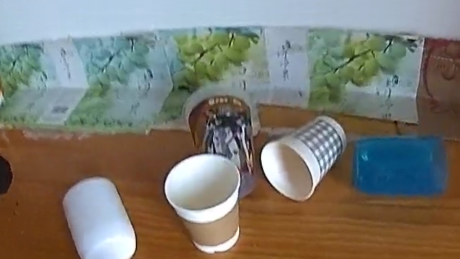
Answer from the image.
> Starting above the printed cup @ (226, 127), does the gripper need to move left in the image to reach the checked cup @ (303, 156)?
no
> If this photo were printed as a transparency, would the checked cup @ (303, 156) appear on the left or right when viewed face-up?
right
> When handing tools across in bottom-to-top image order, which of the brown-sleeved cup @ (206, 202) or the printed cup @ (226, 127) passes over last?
the printed cup
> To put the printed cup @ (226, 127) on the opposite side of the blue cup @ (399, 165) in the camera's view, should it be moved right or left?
right
